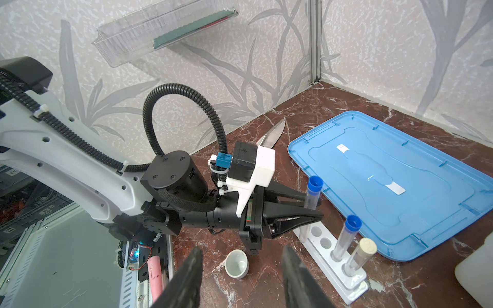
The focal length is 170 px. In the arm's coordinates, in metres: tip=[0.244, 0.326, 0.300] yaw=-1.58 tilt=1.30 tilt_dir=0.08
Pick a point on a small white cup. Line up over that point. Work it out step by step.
Small white cup: pixel (237, 261)
Where the gripper would land: below the picture
Offset right in the picture ≈ -0.087 m
Offset up in the picture ≈ 0.084 m
Picture right, in the arm's axes = (cos(yaw), sin(yaw)) = (cos(-1.58), sin(-1.58)) = (-0.009, -1.000)
Picture up, in the arm's axes = (-sin(yaw), cos(yaw)) = (1.000, -0.009)
Move = offset right × picture right + offset up × picture up = -0.087 × (-0.009, -1.000) + 0.084 × (1.000, -0.009) = (0.085, 0.086) m
Target = tip + move = (0.244, 0.326) + (0.085, 0.086) = (0.329, 0.412) m
Length of the move = √(0.085² + 0.086²) = 0.121 m
Lined up before moving (within 0.02 m)? 0.121 ≥ 0.02, so no
